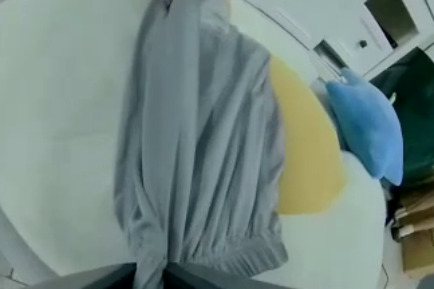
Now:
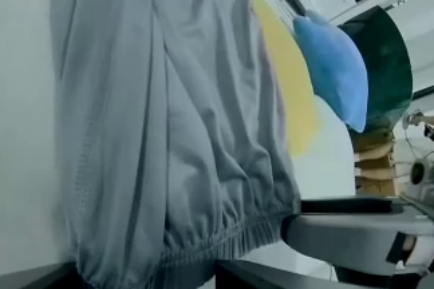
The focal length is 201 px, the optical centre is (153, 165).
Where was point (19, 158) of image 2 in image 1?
[107, 198]
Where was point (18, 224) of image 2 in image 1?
[101, 233]
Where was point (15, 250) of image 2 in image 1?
[96, 248]
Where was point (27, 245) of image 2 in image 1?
[103, 246]
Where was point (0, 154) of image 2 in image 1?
[98, 194]
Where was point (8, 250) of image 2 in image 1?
[92, 247]
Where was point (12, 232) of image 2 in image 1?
[97, 237]
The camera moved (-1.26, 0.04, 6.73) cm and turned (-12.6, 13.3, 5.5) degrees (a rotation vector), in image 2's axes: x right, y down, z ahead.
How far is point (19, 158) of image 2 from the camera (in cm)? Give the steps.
Match in image 1: (107, 198)
Lens distortion: too large to triangulate
Depth by eye ≈ 7.5 cm
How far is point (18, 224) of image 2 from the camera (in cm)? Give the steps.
Match in image 1: (101, 233)
Lens distortion: too large to triangulate
Depth by eye ≈ 7.2 cm
